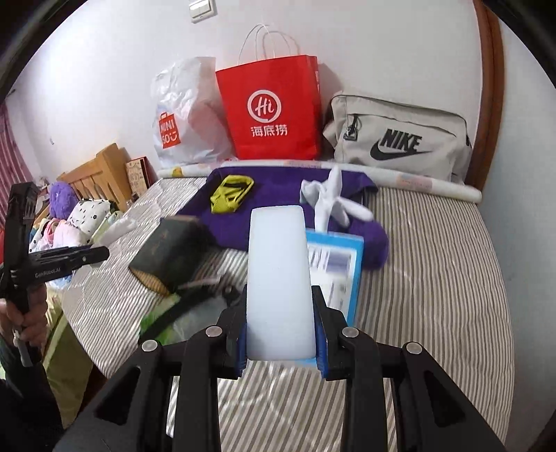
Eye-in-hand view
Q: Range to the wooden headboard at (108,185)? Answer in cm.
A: around 88.2 cm
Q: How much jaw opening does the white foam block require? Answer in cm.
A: around 2.8 cm
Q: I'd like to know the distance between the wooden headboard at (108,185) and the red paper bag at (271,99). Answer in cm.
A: around 105.4 cm
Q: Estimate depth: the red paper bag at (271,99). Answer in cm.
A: around 42.0 cm
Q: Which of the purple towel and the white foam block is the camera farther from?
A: the purple towel
